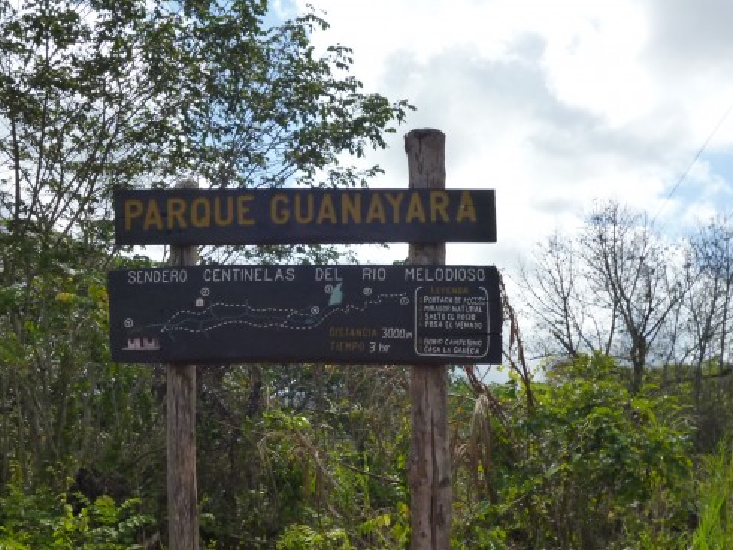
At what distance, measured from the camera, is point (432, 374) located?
5976 millimetres

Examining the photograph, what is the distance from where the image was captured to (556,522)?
7.29 m

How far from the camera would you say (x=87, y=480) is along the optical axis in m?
12.8

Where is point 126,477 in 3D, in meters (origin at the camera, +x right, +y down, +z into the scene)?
(-2.76, 2.33, 13.01)

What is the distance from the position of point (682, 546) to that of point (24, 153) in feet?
27.1

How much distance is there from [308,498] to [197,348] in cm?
445

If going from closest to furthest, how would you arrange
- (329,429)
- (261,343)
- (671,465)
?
(261,343) < (671,465) < (329,429)

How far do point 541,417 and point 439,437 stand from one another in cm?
152

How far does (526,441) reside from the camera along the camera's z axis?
7357 millimetres

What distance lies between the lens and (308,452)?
26.2 feet

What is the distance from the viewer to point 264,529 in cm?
1249

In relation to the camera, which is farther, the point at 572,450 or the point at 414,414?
the point at 572,450

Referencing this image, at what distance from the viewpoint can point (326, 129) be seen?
1375 centimetres

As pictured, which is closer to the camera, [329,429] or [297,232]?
[297,232]

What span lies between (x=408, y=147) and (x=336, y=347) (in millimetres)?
1162

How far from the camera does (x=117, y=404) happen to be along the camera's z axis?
13123mm

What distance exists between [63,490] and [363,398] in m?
3.34

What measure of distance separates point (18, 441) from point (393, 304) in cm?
819

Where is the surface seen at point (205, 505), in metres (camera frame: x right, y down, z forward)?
(-1.79, 2.56, 12.60)

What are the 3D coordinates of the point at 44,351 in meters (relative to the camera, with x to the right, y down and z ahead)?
(-3.56, 0.85, 12.46)

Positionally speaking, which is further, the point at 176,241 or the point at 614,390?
the point at 614,390

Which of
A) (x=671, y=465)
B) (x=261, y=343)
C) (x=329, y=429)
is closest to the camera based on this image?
(x=261, y=343)

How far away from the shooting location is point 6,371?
12.2 meters
